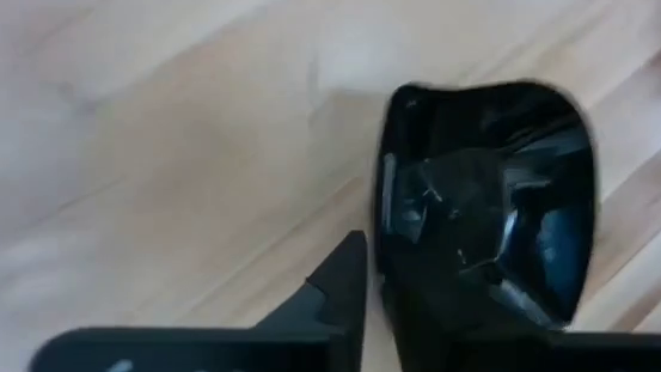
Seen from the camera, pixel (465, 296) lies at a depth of 6.8 cm.
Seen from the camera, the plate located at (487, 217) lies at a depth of 11.1 cm.
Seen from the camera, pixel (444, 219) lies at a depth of 11.1 cm.
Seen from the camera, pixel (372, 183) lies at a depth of 12.6 cm.
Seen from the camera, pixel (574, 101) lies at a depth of 14.9 cm.
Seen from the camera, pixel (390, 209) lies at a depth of 11.1 cm.
